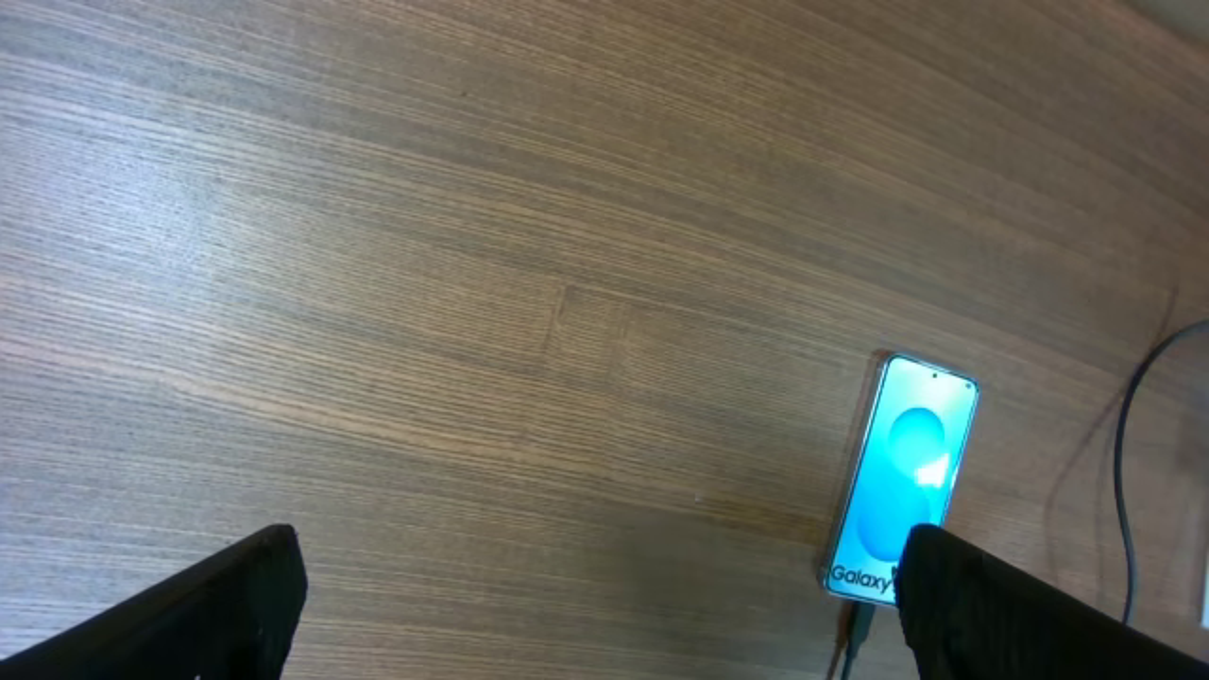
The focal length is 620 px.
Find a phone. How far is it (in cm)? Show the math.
Position in the image: (926, 397)
Opposite edges: (869, 600), (934, 365)
Span in pixels = √((934 - 869)² + (600 - 365)²) = 244 px
Real span ≈ 14.6 cm
Distance from the camera = focal length · real span / span in pixels = 620 · 14.6 / 244 = 37.1 cm
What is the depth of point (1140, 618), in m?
0.430
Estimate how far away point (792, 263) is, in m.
0.349
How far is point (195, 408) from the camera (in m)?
0.275
